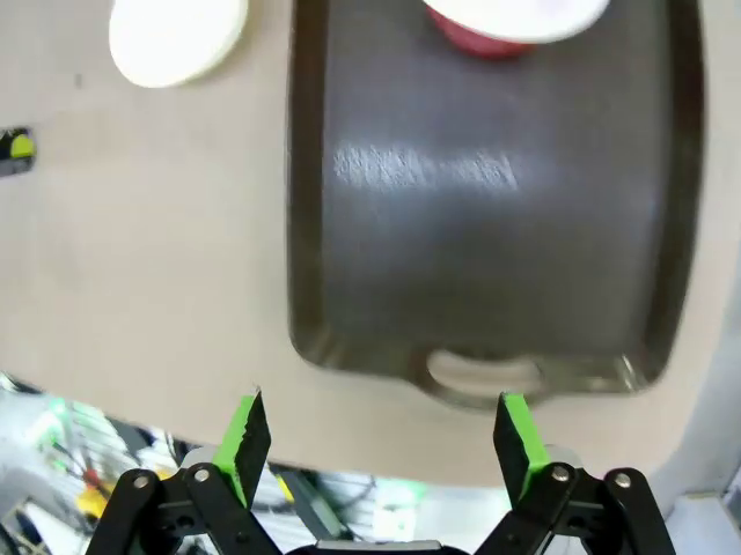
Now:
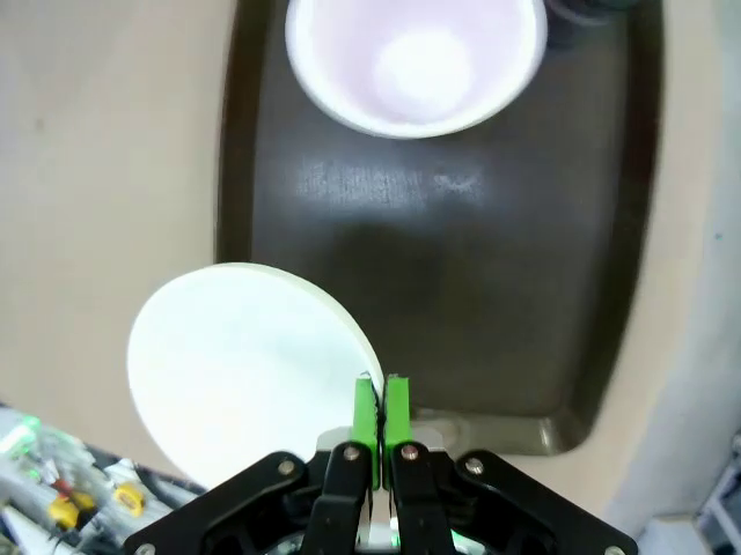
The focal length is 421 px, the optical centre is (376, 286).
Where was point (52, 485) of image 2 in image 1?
[80, 476]
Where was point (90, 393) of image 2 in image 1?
[132, 363]
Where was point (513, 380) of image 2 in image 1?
[590, 316]
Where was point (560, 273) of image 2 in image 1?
[631, 205]
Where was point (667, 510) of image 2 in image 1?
[694, 488]
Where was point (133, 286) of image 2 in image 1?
[188, 237]
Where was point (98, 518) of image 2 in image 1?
hidden
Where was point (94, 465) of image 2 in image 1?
[125, 452]
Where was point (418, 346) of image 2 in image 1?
[499, 282]
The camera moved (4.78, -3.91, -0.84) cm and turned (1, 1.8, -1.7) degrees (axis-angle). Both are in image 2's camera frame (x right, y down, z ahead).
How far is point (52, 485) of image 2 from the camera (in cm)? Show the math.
In image 1: (80, 476)
Lens distortion: too large to triangulate
Depth: about 60.6 cm
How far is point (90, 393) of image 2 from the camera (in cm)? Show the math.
In image 1: (132, 363)
Lens distortion: too large to triangulate
Depth: about 37.1 cm
